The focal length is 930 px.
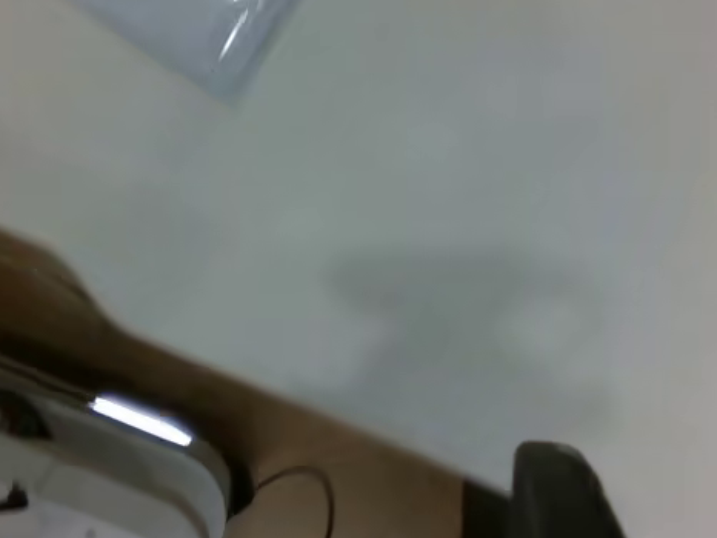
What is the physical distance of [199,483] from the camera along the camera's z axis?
1.014 metres

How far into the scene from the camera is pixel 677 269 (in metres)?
0.509

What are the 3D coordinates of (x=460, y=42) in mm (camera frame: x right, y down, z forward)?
(54, -120, 498)

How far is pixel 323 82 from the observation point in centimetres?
49.5

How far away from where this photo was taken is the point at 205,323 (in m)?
0.501

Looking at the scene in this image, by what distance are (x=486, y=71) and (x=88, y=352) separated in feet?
3.442

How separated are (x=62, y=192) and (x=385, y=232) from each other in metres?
0.174

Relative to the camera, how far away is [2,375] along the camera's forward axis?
1059mm

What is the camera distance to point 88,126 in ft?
1.610

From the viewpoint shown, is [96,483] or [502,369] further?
[96,483]

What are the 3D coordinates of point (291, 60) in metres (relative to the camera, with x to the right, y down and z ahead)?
(-0.035, -0.111, 0.494)

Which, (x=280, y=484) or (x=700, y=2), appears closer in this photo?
(x=700, y=2)

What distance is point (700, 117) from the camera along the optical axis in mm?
506

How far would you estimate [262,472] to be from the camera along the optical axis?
142.1 centimetres

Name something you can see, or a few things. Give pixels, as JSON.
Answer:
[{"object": "black cable", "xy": [14, 501]}]

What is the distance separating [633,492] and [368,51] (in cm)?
27.4

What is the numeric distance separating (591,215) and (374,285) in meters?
0.120

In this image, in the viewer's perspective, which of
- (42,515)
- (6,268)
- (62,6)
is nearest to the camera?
(62,6)
